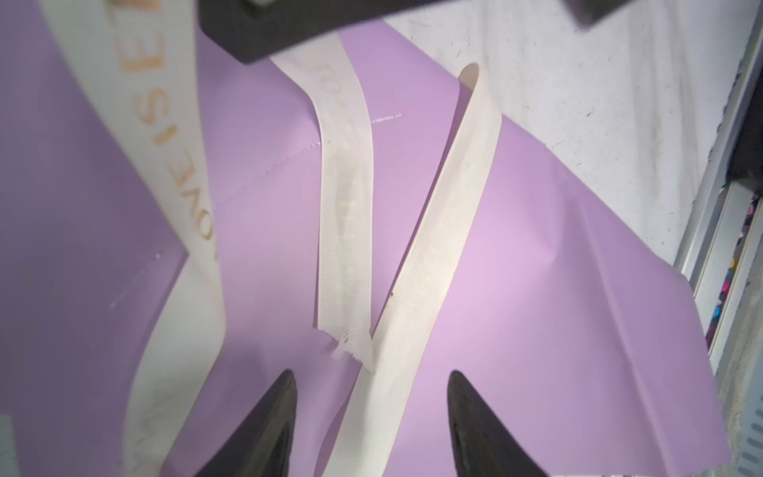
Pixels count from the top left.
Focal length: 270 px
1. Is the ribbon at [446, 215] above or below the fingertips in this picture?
Above.
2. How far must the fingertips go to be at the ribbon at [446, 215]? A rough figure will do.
Around 0.08m.
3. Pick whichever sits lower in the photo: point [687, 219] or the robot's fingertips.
The robot's fingertips.
